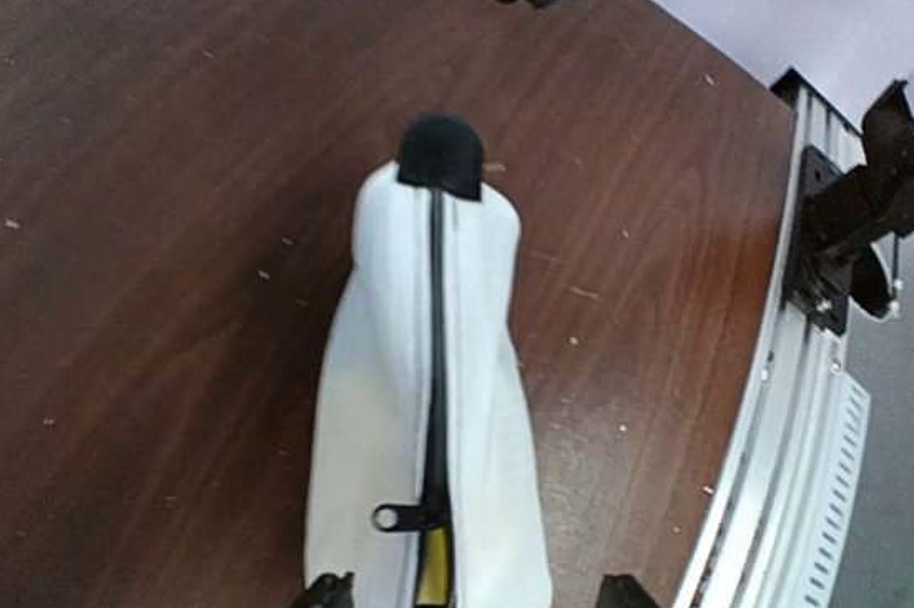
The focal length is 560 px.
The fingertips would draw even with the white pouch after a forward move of 0.049 metres.
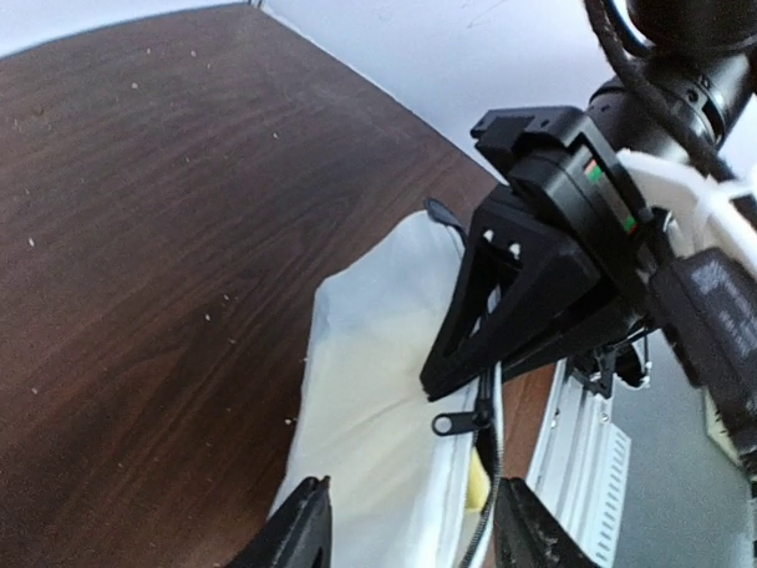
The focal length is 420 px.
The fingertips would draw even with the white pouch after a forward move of 0.051 metres.
